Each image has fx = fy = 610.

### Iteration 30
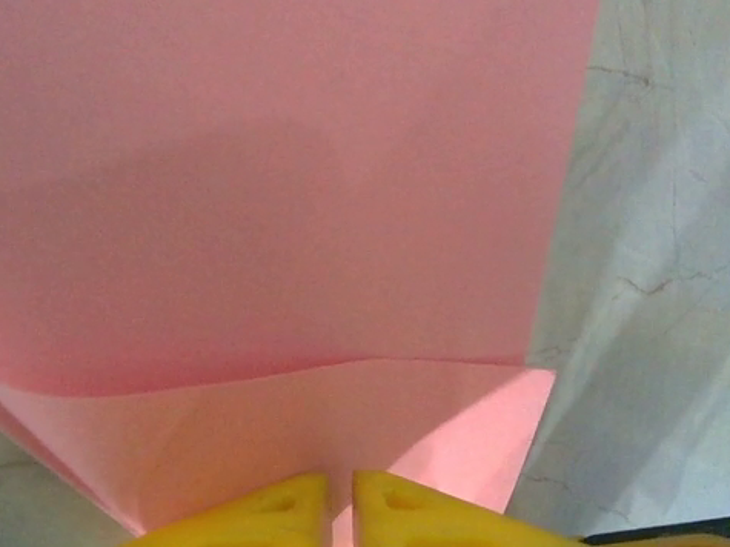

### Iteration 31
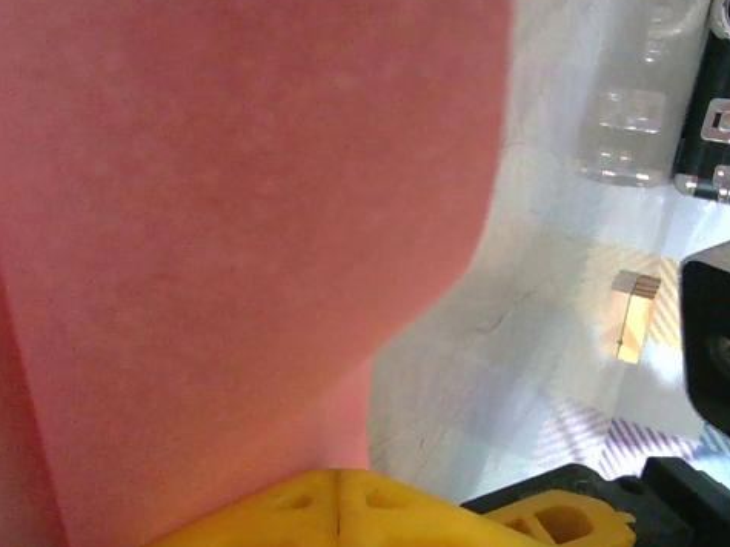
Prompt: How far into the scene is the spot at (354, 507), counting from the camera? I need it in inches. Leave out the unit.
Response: 3.0

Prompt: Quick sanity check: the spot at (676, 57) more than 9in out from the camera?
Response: Yes

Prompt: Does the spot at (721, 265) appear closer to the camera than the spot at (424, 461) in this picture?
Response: Yes

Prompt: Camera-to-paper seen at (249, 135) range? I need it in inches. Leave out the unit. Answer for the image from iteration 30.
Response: 3.0

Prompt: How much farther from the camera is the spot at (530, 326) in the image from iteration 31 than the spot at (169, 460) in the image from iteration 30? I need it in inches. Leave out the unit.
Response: 5.1

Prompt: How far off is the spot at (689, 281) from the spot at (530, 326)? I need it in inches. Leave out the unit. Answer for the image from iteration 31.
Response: 3.1

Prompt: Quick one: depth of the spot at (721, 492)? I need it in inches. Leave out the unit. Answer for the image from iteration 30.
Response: 8.9

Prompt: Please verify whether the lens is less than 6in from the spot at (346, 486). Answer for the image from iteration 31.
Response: Yes

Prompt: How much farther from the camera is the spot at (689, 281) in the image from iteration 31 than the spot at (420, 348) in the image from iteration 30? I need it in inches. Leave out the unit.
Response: 1.0

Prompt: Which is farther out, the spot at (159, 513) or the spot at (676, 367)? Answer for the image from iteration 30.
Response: spot at (676, 367)

